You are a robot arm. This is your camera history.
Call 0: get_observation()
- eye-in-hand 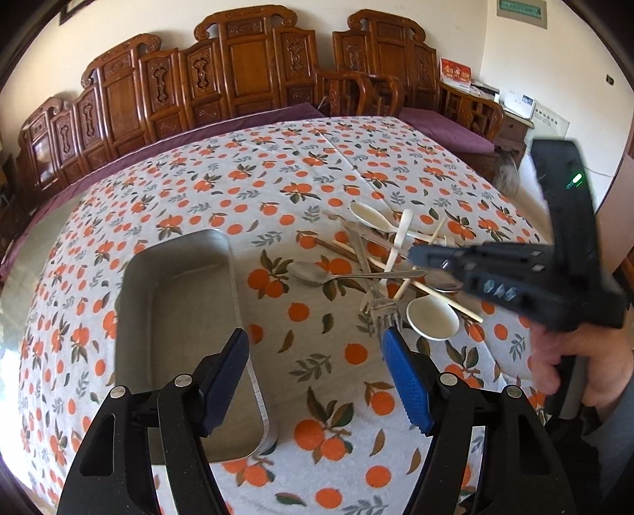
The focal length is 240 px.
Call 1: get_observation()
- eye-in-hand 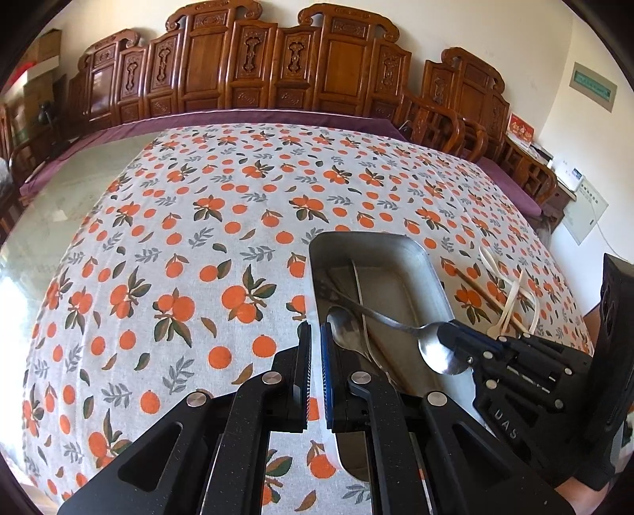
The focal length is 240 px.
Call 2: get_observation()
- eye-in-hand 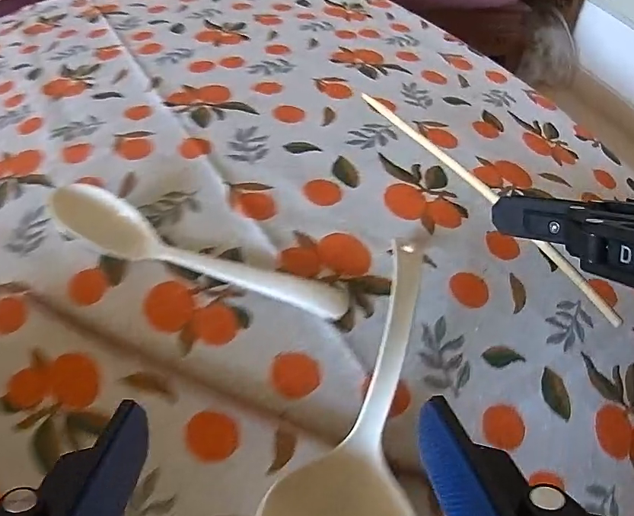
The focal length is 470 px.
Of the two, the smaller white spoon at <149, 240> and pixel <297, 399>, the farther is the smaller white spoon at <149, 240>.
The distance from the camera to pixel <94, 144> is 266 millimeters.
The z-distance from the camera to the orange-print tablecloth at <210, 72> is 328 millimeters.
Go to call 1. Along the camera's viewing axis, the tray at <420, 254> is 235 millimeters out.
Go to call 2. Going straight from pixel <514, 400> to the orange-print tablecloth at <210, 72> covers 297 millimeters.
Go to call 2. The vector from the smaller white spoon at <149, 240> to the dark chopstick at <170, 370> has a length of 69 millimeters.
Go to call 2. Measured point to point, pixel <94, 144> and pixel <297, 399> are 205 millimeters apart.
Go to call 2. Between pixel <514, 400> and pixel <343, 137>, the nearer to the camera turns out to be pixel <514, 400>.
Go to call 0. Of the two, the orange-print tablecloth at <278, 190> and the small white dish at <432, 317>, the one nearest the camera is the small white dish.
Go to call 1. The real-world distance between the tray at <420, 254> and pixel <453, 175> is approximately 446 millimeters.
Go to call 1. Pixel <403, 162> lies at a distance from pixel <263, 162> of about 312 millimeters.
